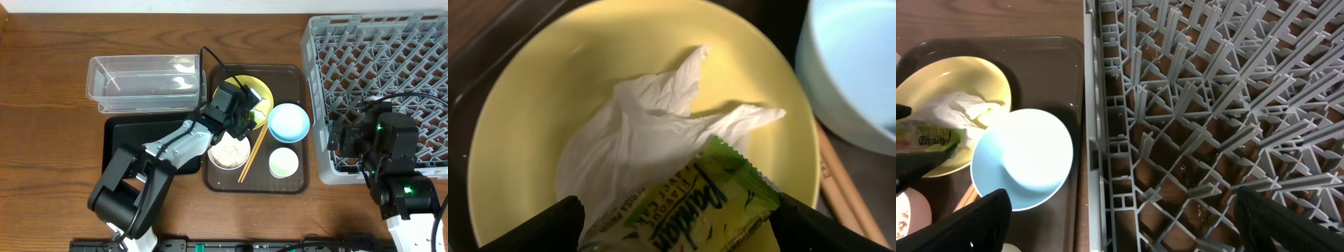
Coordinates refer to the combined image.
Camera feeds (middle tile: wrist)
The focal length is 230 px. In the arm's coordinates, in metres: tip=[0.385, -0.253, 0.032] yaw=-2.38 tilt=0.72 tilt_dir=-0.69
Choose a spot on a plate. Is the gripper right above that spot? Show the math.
Plate: at (547, 105)
Where the gripper would land: (672, 206)
Error right in the image ≈ -0.088 m
Error up in the image ≈ 0.061 m
Image right, in the arm's axes = (cos(yaw), sin(yaw)) = (cos(-2.38), sin(-2.38)) = (-0.724, -0.690)
Image up, in the arm's axes = (-sin(yaw), cos(yaw)) = (0.690, -0.724)
Move = error right * image right + error up * image up = -0.088 * (-0.724, -0.690) + 0.061 * (0.690, -0.724) = (0.106, 0.017) m
New position = tip + move = (0.385, -0.253) + (0.106, 0.017) = (0.491, -0.236) m
Distance to move = sqrt(0.106^2 + 0.017^2) = 0.107 m
Lined up (within 0.02 m)? 0.107 >= 0.02, so no
